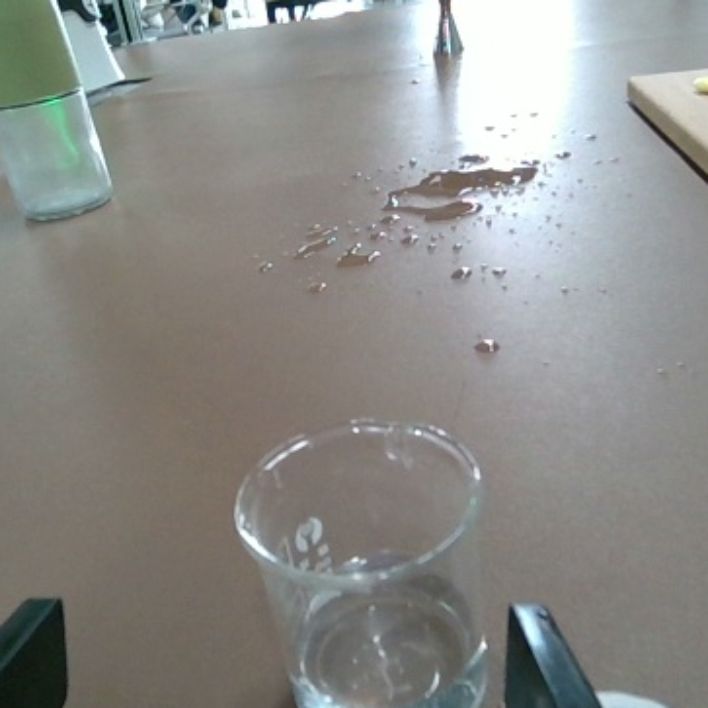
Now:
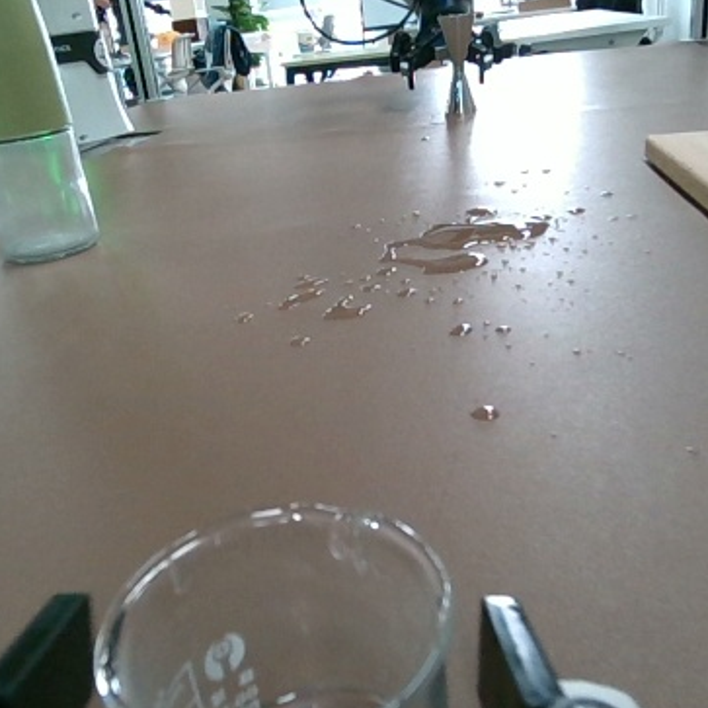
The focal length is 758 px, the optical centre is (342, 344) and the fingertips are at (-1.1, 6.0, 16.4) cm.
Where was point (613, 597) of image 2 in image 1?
[595, 489]
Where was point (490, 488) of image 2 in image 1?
[494, 409]
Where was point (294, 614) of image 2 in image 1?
[358, 501]
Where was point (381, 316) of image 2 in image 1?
[388, 262]
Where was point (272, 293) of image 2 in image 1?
[285, 243]
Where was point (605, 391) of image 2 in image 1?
[589, 323]
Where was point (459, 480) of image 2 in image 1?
[467, 404]
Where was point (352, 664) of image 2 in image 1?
[402, 535]
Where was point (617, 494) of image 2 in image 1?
[599, 409]
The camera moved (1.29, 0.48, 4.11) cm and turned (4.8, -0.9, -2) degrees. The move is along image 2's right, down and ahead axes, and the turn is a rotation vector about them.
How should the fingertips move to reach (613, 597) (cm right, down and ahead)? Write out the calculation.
Same point in image 1: (595, 489)
Lens distortion: small
Corrected for the turn = (595, 489) rotated by (-4.8, 0.9, 2) degrees = (607, 566)
Shift in y = 566 - 597 = -31 px
Pixels from centre = 566 - 344 = 222 px
Depth = (focal length × move down - pixels from centre × move ahead) / shift = (758 × 0.48 - 222 × 4.11) / (-31) = (363.84 - 912.42) / (-31) = -548.58 / (-31) = 17.7 cm
Right of the camera = (x - centre x) × depth / focal length = (613 - 342) × 17.7 / 758 = 6.3 cm
Down from the camera = (y - centre y) × depth / focal length = (597 - 344) × 17.7 / 758 = 5.9 cm
From the fingertips = (right, down, depth) - fingertips = (6.3, 5.9, 17.7) - (-1.1, 6.0, 16.4) = (7.4, -0.1, 1.3) cm
If I closed now, would that point be between the fingertips? no
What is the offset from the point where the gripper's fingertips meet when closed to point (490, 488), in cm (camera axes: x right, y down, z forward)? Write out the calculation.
Same point in image 1: (494, 409)
Lens distortion: small, but the shift is too small to rely on once the turn is undone
Estimated depth ≈ 22.5 cm
Right of the camera = (x - centre x) × depth / focal length = (490 - 342) × 22.5 / 758 = 4.4 cm
Down from the camera = (y - centre y) × depth / focal length = (488 - 344) × 22.5 / 758 = 4.3 cm
From the fingertips = (right, down, depth) - fingertips = (4.4, 4.3, 22.5) - (-1.1, 6.0, 16.4) = (5.5, -1.7, 6.1) cm
If I closed now, would that point be between the fingertips? no
